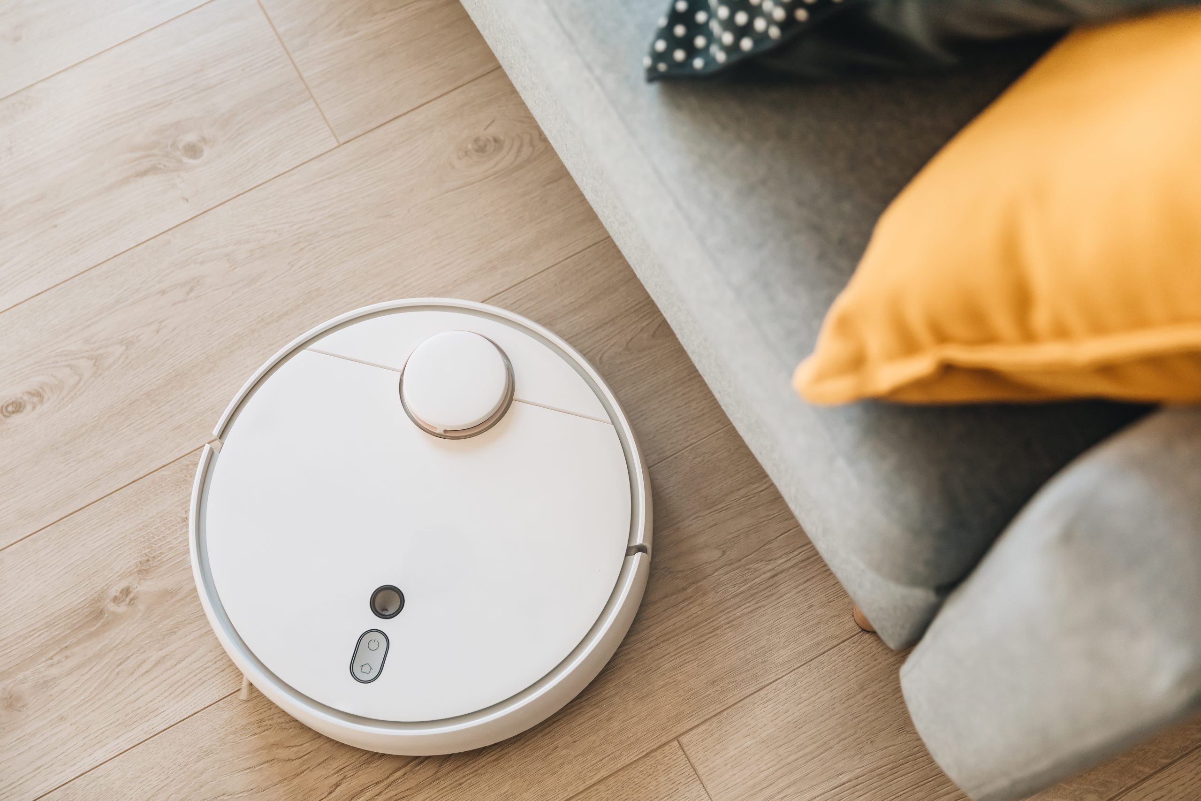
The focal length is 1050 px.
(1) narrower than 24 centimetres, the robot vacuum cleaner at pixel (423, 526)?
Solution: no
